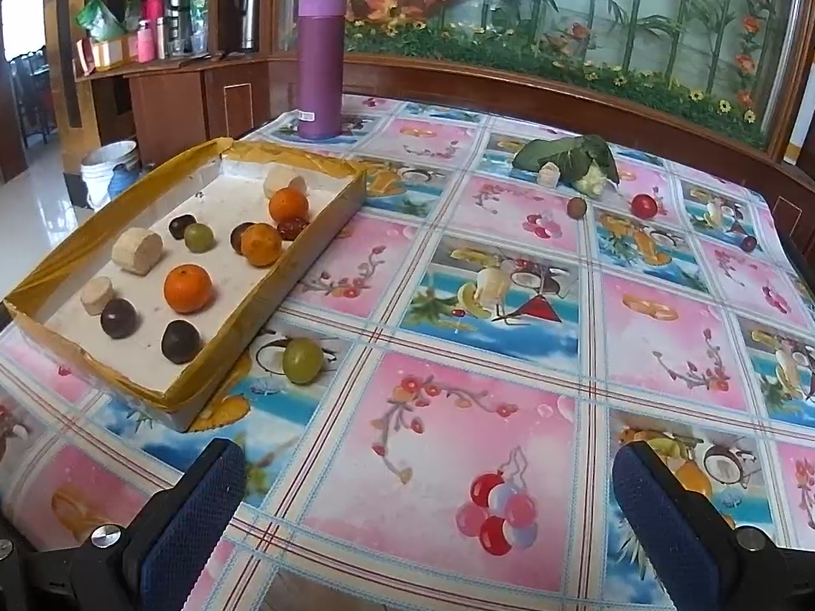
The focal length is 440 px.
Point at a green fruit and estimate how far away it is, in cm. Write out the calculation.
Location: (303, 358)
Endpoints: (304, 338), (304, 384)
Size in the image = 384 − 338 = 46 px
Physical size ≈ 2.6 cm
Distance = focal length × physical size ÷ size in the image = 440 × 2.6 ÷ 46 = 24.9 cm
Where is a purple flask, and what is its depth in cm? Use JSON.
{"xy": [323, 1], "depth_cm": 43.7}
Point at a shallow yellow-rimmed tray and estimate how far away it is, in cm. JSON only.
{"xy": [215, 180], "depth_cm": 42.7}
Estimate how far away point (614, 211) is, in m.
0.478
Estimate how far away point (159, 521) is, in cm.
6.6
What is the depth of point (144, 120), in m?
1.384
